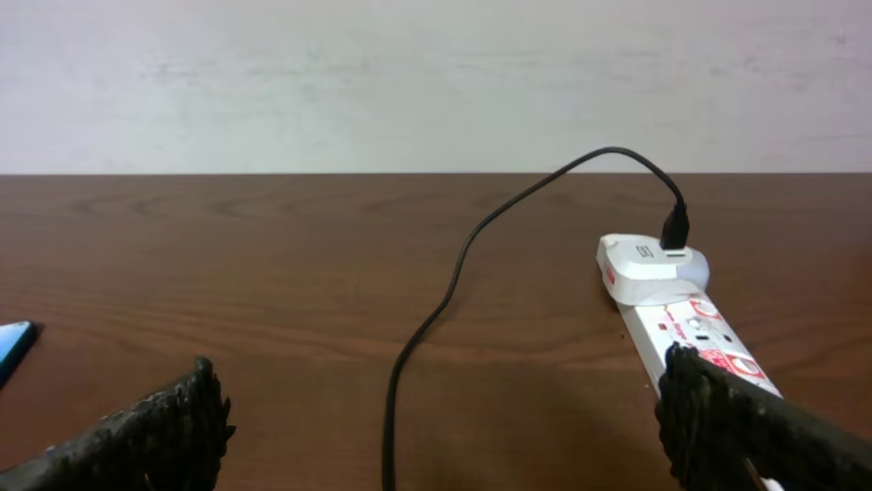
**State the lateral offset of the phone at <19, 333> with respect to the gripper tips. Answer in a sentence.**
The horizontal offset in the image from the tool tip to the phone at <19, 333> is 33.3 centimetres to the left.

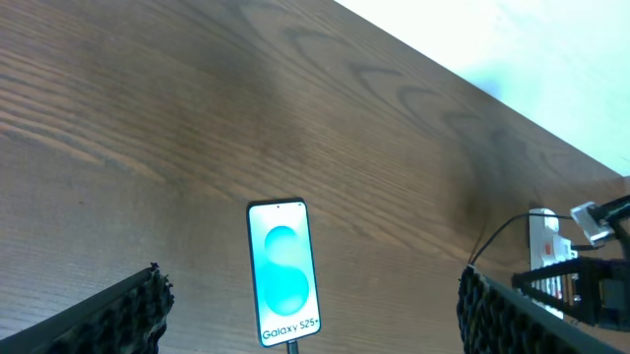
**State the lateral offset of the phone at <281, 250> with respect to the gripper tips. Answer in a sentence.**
The horizontal offset in the image from the tool tip to the phone at <281, 250> is 4.2 centimetres to the left.

